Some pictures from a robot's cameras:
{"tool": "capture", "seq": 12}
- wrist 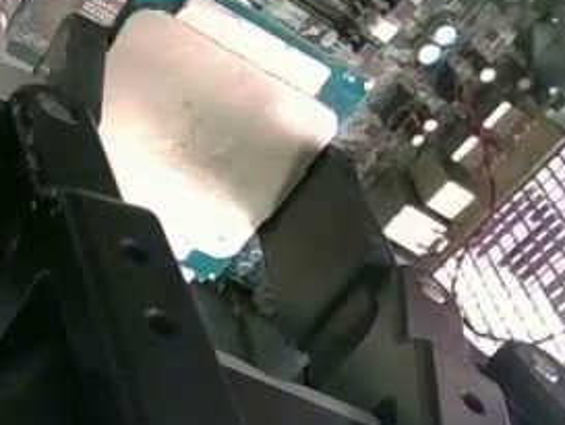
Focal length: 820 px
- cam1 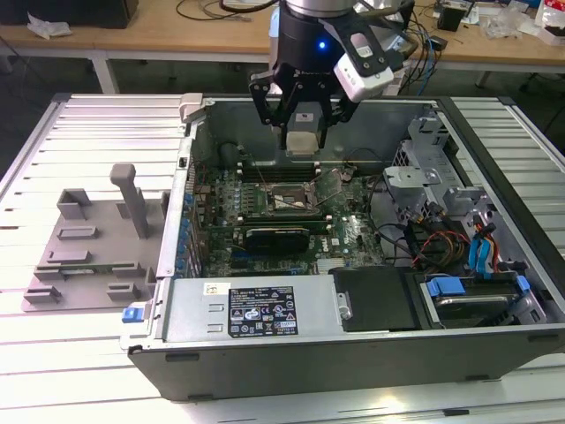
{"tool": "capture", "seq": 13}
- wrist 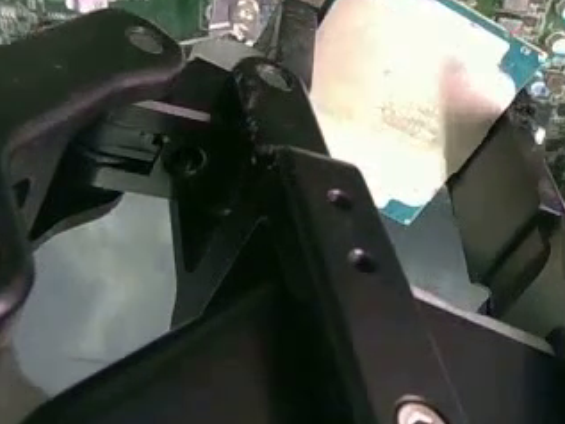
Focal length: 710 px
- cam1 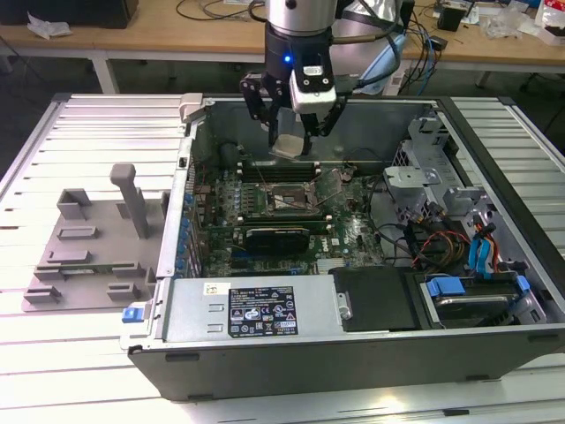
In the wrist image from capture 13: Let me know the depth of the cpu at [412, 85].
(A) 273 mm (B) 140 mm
B
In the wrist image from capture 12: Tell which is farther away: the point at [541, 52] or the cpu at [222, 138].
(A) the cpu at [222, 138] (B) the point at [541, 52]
B
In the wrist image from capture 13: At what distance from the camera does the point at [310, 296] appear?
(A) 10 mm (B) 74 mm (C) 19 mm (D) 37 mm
B
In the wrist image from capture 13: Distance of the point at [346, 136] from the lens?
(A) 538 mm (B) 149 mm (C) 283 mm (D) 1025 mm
B
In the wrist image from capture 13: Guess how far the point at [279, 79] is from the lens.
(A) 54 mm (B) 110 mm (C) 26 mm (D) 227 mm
B
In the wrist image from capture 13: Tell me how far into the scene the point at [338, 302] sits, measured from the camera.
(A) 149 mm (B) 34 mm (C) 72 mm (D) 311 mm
C
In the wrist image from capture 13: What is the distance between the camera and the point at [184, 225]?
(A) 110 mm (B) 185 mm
A
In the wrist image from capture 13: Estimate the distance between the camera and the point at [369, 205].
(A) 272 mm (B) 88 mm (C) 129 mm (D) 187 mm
B
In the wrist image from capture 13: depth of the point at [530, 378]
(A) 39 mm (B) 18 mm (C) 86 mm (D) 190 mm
C
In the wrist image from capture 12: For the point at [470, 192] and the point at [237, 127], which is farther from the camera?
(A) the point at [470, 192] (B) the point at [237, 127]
A
